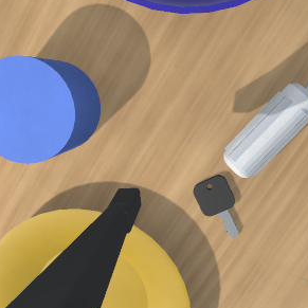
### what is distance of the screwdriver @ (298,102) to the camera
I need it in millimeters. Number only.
159

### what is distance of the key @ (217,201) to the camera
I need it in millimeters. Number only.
201

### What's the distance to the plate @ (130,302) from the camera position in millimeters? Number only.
230

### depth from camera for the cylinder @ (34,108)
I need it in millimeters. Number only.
182

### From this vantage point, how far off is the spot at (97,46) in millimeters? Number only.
201

